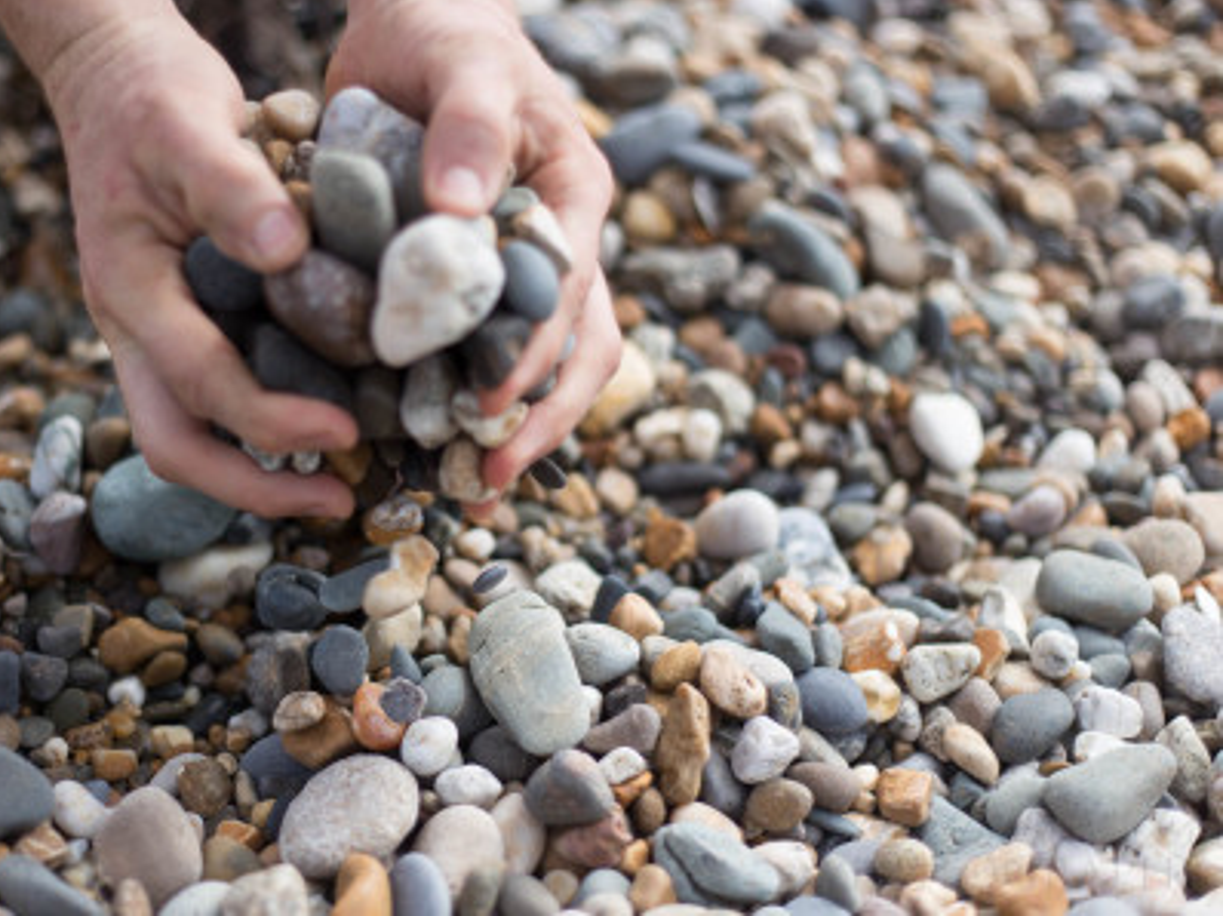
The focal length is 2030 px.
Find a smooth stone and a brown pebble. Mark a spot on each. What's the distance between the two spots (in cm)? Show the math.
Smooth stone: at (530, 674), depth ≈ 67.2 cm
Brown pebble: at (683, 745), depth ≈ 66.8 cm
Difference in the image plane ≈ 5.5 cm
Depth difference = 67.2 - 66.8 = 0.4 cm
Total distance = √(difference in the image plane² + depth difference²) = √(5.5² + 0.4²) = 5.5 cm
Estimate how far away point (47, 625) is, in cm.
72.8
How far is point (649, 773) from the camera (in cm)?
67.1
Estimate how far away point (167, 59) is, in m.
0.679
